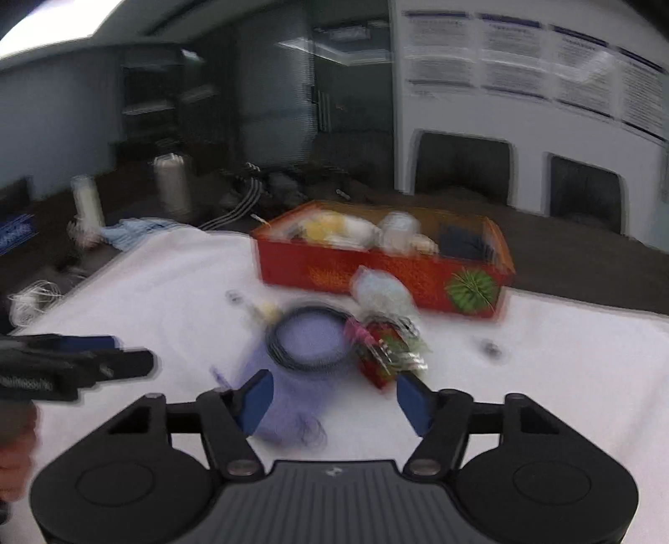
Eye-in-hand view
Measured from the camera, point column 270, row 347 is 27.4 cm away.
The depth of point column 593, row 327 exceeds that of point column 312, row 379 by 5.4 cm.
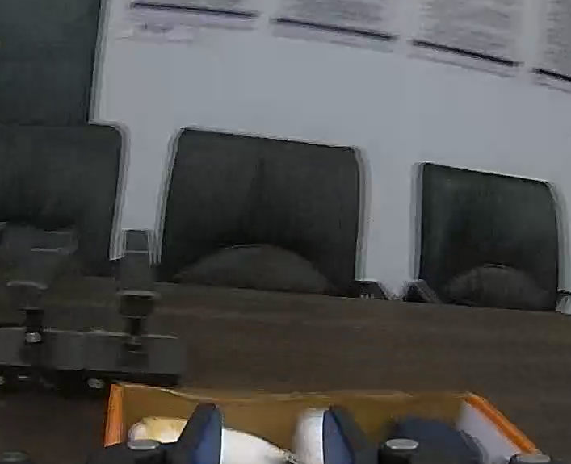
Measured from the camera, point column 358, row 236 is 145.2 cm away.
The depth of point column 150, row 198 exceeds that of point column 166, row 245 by 150.2 cm.
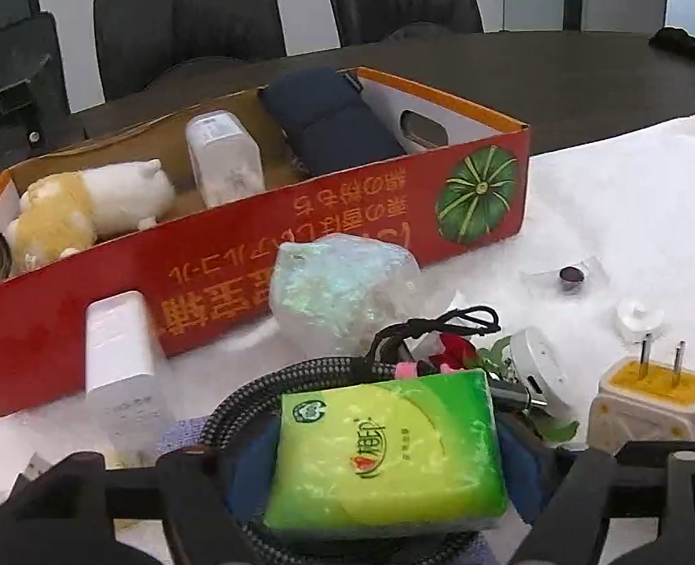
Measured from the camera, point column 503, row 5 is 280.9 cm away.
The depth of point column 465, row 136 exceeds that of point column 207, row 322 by 8.4 cm.
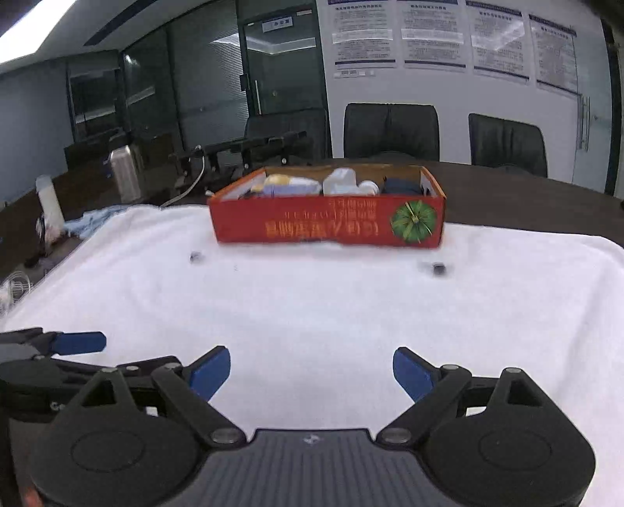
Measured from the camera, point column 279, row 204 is 36.5 cm away.
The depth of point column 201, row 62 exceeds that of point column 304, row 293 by 227.8 cm.
